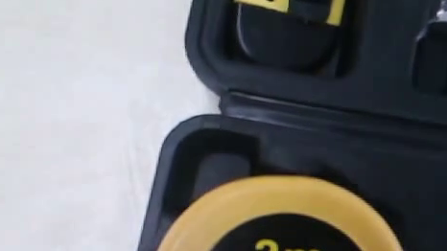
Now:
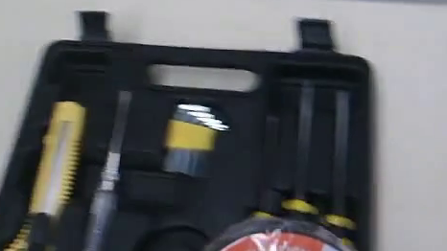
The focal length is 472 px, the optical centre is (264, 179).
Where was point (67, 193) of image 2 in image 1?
out of view
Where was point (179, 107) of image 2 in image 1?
out of view
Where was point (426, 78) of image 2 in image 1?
out of view
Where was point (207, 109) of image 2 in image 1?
out of view
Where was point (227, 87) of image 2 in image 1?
out of view
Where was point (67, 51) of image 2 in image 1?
out of view
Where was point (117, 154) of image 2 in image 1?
out of view
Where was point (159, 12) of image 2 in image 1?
out of view
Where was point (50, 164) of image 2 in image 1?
out of view
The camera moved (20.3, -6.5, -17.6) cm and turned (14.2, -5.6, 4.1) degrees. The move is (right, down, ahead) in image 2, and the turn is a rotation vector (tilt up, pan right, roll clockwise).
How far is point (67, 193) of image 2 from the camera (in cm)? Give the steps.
Same point in image 1: out of view, so can't triangulate
Estimated depth ≈ 35.5 cm
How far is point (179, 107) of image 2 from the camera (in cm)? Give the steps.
Same point in image 1: out of view, so can't triangulate
Estimated depth ≈ 36.6 cm
